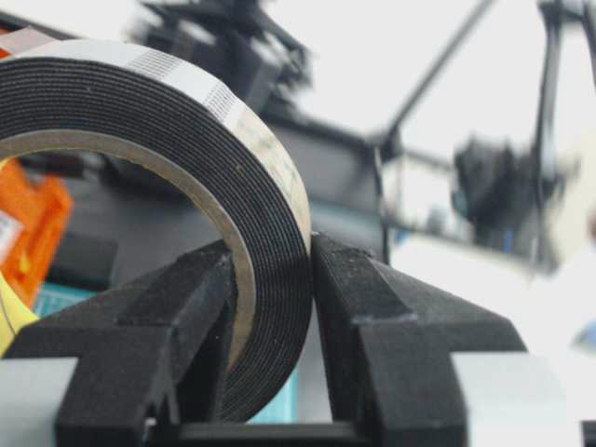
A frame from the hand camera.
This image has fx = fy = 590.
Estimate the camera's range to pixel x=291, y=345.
About 0.151 metres.
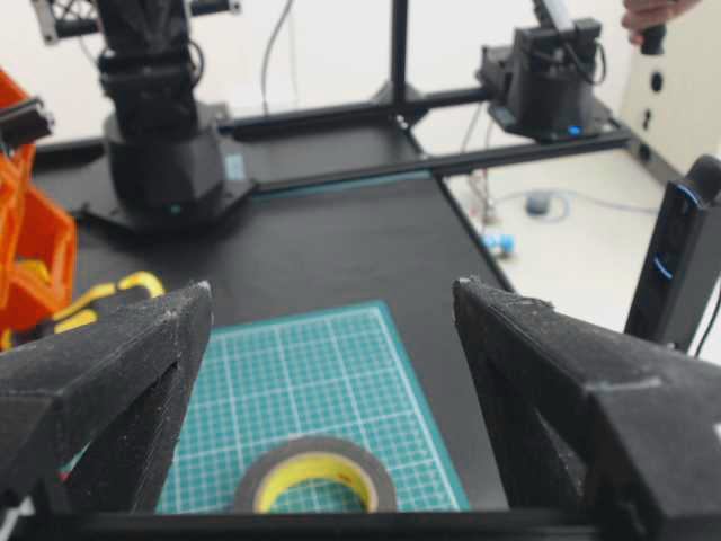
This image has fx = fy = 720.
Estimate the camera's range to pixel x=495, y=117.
About 0.961 metres.
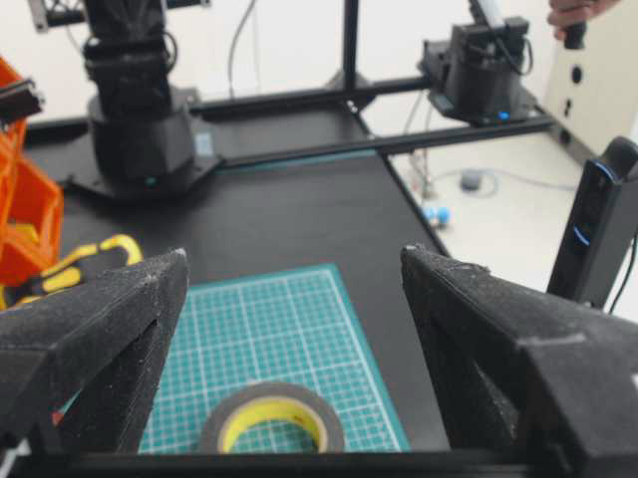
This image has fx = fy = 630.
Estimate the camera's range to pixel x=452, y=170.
About 2.267 metres.
